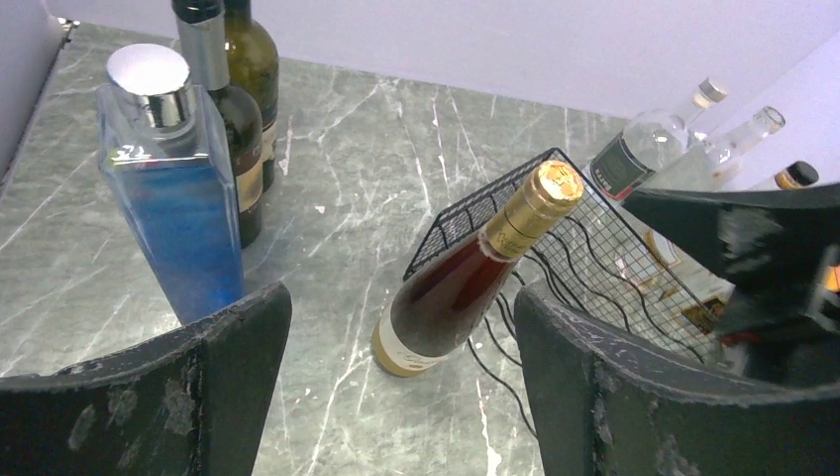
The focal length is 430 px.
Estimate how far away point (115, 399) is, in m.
0.063
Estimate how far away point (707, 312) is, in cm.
50.5
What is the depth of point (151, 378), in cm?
7.2
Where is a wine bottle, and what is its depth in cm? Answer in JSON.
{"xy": [252, 50], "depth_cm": 36.2}
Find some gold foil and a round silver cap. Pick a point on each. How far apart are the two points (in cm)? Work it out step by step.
Gold foil: pixel (544, 200), depth ≈ 22.0 cm
Round silver cap: pixel (147, 69), depth ≈ 19.2 cm
Offset in the image plane ≈ 19.6 cm
Depth offset = 22.0 - 19.2 = 2.8 cm
Total distance = √(offset in the image plane² + depth offset²) = √(19.6² + 2.8²) = 19.8 cm
